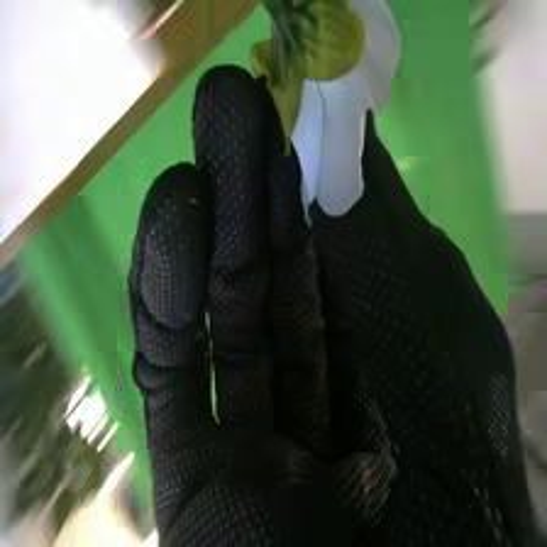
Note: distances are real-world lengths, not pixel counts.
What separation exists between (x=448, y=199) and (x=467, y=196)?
0.109 m

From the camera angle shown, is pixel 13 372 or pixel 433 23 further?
pixel 13 372

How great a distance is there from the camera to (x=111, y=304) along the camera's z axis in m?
1.206

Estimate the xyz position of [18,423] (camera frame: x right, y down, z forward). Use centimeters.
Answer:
(-210.1, 69.8, 223.3)

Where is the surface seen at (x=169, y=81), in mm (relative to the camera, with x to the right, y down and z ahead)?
(-140, -140, 361)

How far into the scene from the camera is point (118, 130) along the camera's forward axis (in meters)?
0.348

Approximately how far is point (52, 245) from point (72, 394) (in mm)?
1854

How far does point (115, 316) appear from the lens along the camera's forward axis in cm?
121.3

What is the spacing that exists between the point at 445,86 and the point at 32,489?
3.292 metres

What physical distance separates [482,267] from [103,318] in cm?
178.6

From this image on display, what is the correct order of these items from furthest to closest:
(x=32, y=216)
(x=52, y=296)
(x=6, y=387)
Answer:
(x=6, y=387)
(x=52, y=296)
(x=32, y=216)

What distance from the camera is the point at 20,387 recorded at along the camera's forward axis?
226.3 centimetres

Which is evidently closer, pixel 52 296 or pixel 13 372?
pixel 52 296

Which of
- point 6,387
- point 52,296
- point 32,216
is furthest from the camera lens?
point 6,387

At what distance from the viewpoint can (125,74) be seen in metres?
0.286

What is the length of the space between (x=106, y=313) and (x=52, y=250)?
25.0 centimetres

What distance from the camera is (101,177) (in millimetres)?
1171

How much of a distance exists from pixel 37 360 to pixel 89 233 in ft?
5.949

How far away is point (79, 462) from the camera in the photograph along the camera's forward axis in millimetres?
2550

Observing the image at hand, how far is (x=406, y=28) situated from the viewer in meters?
1.144

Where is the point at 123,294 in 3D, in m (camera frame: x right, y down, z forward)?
(-0.676, 0.057, 1.215)

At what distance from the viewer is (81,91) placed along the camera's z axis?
26.0cm

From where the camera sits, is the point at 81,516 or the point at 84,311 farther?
the point at 81,516
